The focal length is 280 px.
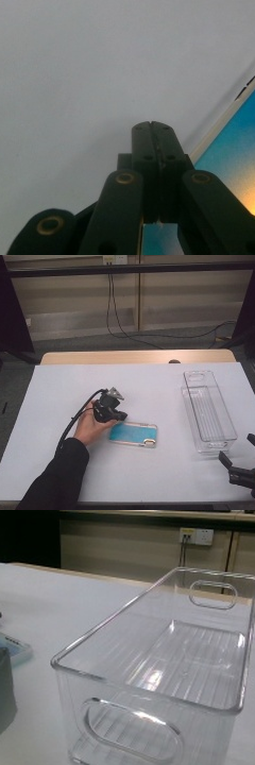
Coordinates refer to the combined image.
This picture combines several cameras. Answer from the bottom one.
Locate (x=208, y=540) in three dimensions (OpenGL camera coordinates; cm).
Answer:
(41.6, 49.6, -143.8)

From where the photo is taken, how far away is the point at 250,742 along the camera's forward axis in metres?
0.204

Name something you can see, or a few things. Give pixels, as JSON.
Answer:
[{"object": "empty clear bin", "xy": [135, 742]}]

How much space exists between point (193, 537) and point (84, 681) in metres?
1.467

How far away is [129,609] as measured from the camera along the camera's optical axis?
0.768 ft

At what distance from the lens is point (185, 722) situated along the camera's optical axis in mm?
128

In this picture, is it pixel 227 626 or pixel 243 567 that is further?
pixel 243 567

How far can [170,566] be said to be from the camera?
1.588 meters

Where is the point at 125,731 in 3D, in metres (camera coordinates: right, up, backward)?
(-0.002, -0.060, -0.177)

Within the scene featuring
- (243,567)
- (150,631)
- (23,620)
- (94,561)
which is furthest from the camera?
(94,561)

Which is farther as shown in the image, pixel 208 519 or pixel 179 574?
pixel 208 519

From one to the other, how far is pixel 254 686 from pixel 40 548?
1414 millimetres

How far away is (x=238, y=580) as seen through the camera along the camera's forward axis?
0.327 metres

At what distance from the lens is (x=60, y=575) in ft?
1.883

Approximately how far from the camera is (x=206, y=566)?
1.517 m

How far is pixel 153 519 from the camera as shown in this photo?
1165 millimetres

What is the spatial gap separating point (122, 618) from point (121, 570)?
5.107 feet

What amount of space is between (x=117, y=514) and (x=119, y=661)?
1.146m
